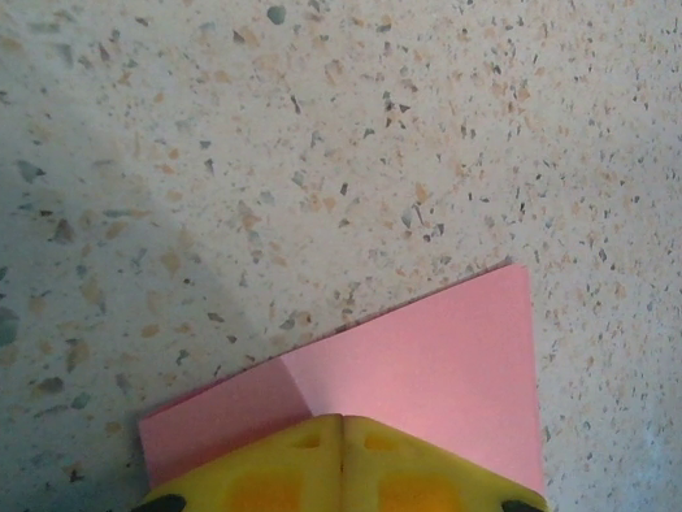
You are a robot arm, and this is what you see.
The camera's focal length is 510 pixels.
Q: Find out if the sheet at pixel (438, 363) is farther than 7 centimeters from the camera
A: yes
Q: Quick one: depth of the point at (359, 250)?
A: 9.7 centimeters
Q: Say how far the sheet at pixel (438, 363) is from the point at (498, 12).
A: 8.3 centimeters
